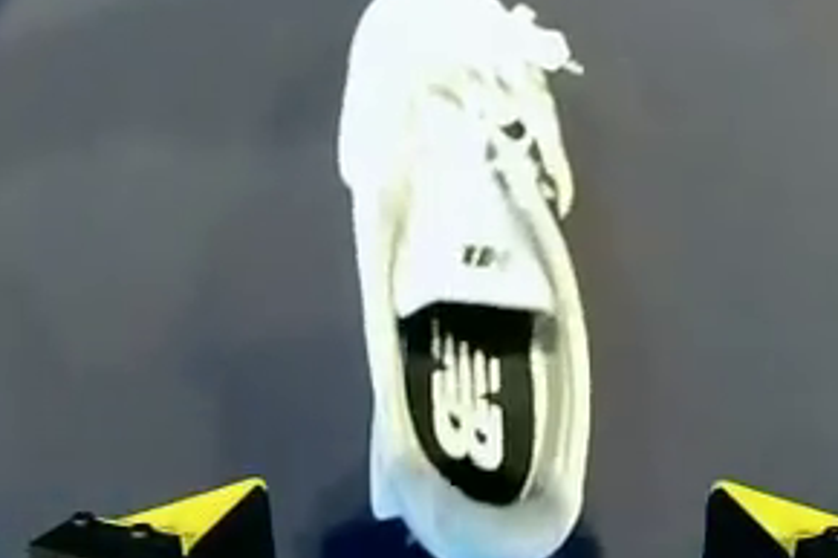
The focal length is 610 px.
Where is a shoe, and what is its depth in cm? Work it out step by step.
Location: (446, 146)
Edges: (358, 277), (572, 269)
Size in pixels = sqrt((572 - 358)^2 + (277 - 269)^2) = 214 px
True size ≈ 7.3 cm
Depth = focal length * true size / size in pixels = 610 * 7.3 / 214 = 20.8 cm
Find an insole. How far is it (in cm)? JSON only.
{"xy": [466, 354], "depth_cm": 24.7}
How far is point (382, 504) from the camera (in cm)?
25.1
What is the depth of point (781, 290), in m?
0.31
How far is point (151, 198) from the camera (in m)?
0.30
